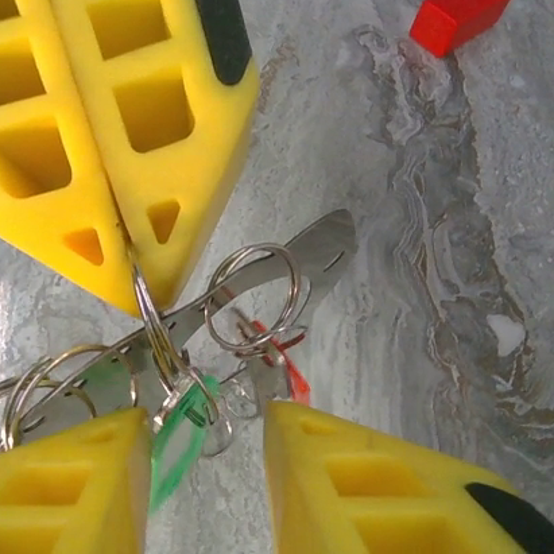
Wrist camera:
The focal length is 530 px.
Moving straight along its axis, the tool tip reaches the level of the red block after 293 millimetres.
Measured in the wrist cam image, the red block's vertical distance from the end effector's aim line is 57 millimetres up.
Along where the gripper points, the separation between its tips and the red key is 124 millimetres.
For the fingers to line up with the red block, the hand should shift 165 millimetres right.
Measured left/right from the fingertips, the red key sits 45 millimetres right.
